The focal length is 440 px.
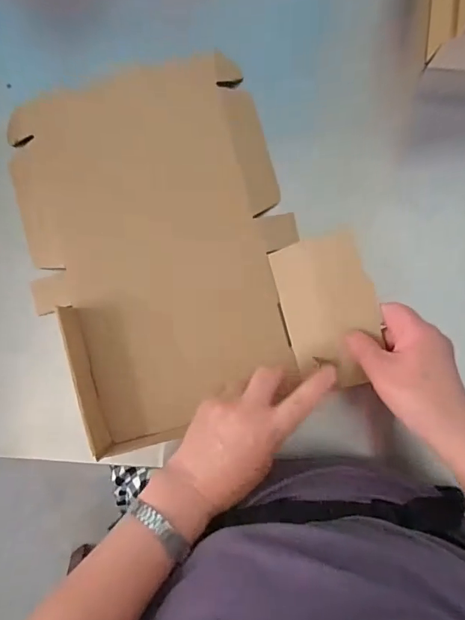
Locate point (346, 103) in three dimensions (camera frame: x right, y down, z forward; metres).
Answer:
(0.225, -0.409, 0.913)

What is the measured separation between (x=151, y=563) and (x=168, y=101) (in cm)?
43.3

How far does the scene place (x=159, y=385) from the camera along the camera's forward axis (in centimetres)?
49.4

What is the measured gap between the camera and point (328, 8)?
0.856 meters

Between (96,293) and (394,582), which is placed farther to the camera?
(96,293)

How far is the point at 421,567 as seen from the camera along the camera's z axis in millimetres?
267

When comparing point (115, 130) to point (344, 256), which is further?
point (115, 130)

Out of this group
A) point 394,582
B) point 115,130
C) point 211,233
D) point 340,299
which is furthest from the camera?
point 211,233

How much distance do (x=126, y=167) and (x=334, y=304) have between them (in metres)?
0.265

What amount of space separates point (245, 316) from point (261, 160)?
0.576 feet

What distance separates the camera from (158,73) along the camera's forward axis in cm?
46.2

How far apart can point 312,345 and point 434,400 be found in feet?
0.390

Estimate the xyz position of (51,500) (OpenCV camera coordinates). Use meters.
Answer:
(-0.594, 0.624, 1.378)

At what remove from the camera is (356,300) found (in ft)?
1.299

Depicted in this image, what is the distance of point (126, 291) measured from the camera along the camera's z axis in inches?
19.29

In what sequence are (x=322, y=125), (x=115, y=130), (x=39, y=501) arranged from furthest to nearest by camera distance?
(x=39, y=501) > (x=322, y=125) > (x=115, y=130)

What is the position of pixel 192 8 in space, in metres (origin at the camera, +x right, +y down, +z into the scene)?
(-0.080, -0.591, 0.897)

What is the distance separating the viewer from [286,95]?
0.935m

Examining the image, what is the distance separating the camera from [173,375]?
505mm

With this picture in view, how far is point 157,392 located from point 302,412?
203mm

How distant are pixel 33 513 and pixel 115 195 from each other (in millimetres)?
1271

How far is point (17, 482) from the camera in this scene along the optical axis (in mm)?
1330

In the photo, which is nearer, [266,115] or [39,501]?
[266,115]
